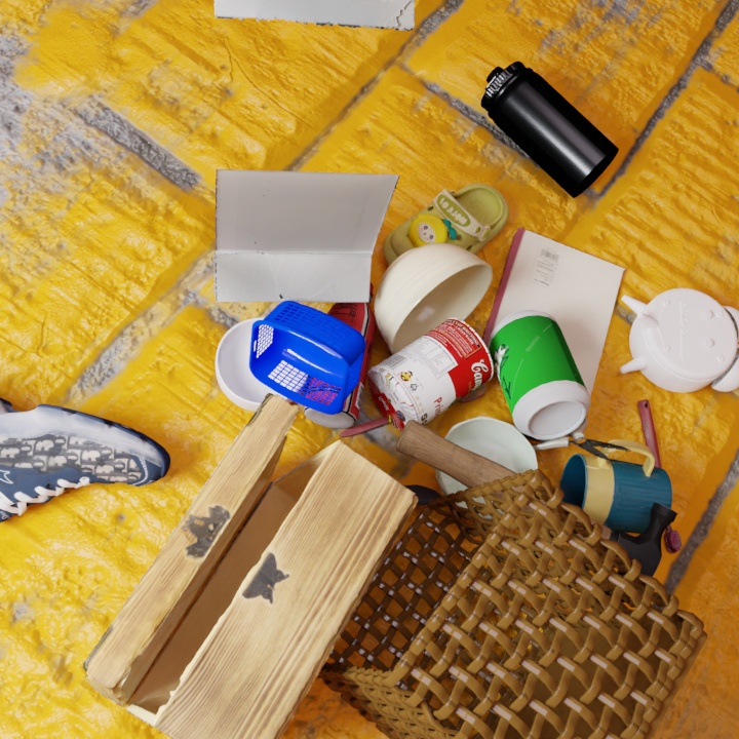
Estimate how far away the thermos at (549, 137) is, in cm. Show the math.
Edge pixels: (489, 73), (599, 176)
Physical size across the view ~ 20.0 cm
Size in the image = sqrt((599 - 489)**2 + (176 - 73)**2) = 151 px
Focal length ~ 940 px
Distance = focal length * physical size / size in the image = 940 * 20.0 / 151 = 124.5 cm
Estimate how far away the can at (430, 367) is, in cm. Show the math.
Edge pixels: (378, 408), (483, 341)
Physical size across the view ~ 14.0 cm
Size in the image = sqrt((483 - 378)**2 + (408 - 341)**2) = 125 px
Distance = focal length * physical size / size in the image = 940 * 14.0 / 125 = 105.3 cm
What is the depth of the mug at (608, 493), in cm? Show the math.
Edge pixels: (559, 486), (672, 486)
Physical size across the view ~ 12.7 cm
Size in the image = 672 - 559 = 113 px
Distance = focal length * physical size / size in the image = 940 * 12.7 / 113 = 105.6 cm
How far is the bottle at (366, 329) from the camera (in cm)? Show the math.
Edge pixels: (354, 303), (329, 428)
Physical size across the view ~ 14.7 cm
Size in the image = sqrt((354 - 329)**2 + (428 - 303)**2) = 127 px
Distance = focal length * physical size / size in the image = 940 * 14.7 / 127 = 108.8 cm
